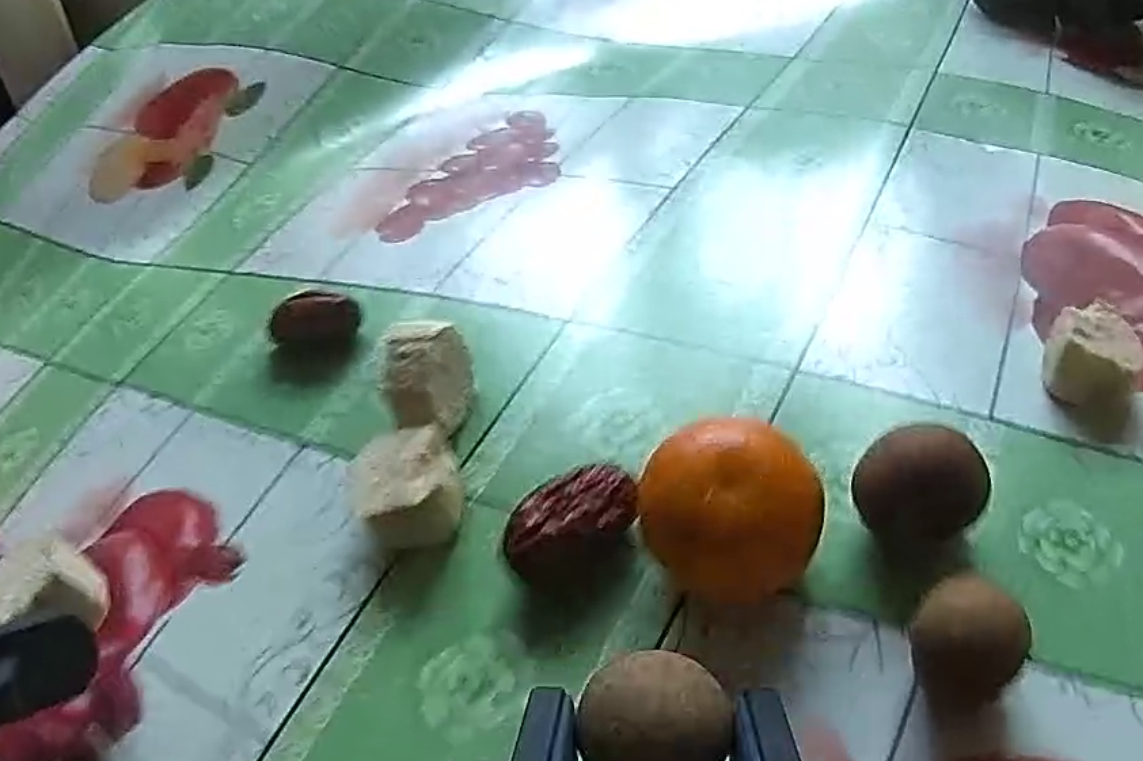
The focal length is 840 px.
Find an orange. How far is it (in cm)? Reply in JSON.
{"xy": [732, 505], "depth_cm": 14.0}
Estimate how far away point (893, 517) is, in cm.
15.0
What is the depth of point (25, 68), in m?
1.30
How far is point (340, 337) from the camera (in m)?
0.22
